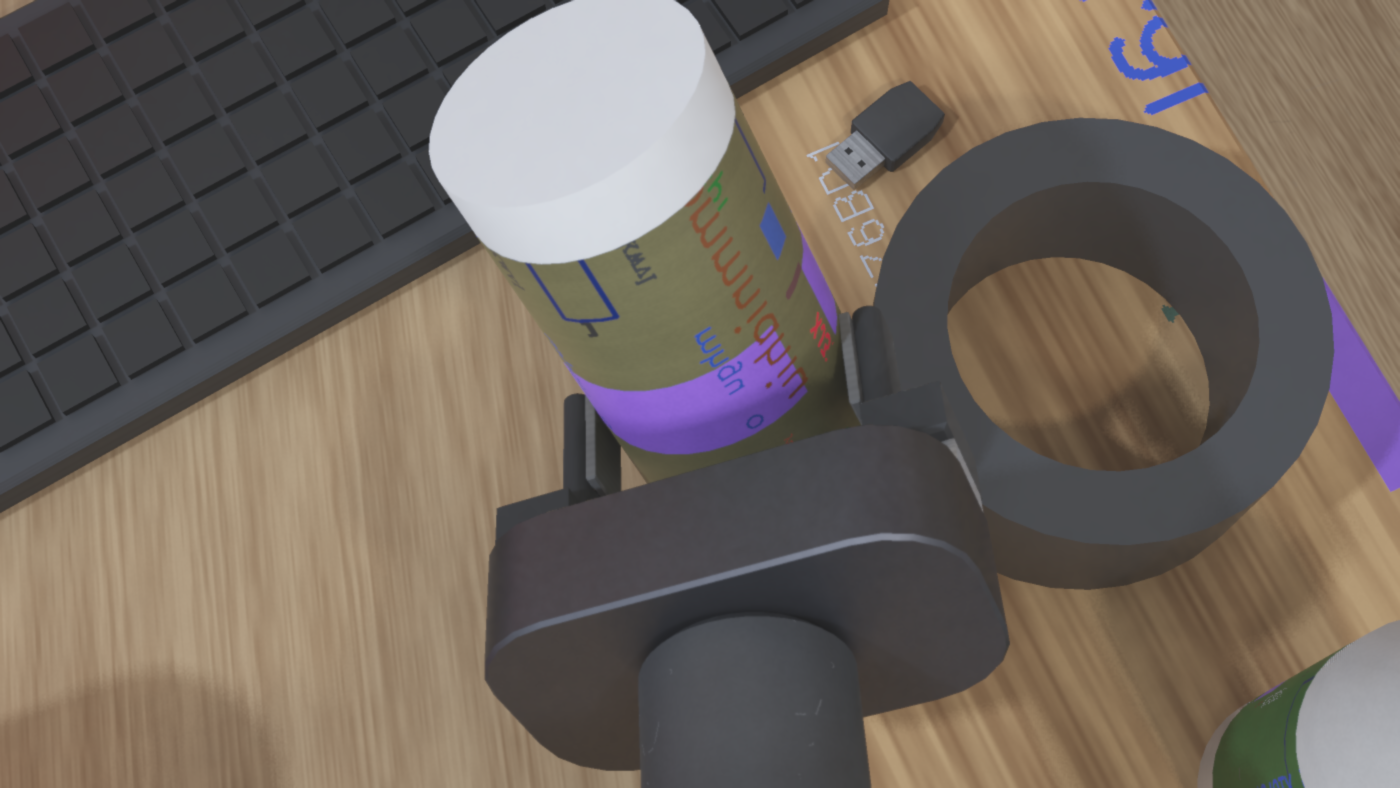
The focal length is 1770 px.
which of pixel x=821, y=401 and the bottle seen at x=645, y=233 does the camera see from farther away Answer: Pixel x=821, y=401
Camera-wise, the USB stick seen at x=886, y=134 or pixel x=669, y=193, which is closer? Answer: Pixel x=669, y=193
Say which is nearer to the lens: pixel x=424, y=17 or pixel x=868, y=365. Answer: Pixel x=868, y=365
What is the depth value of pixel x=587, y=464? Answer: 37.1 cm
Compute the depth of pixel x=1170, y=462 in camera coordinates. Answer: 42.3 cm
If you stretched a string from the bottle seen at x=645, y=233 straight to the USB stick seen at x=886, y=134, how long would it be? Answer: 19.7 cm
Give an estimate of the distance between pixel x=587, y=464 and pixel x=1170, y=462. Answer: 14.5 cm
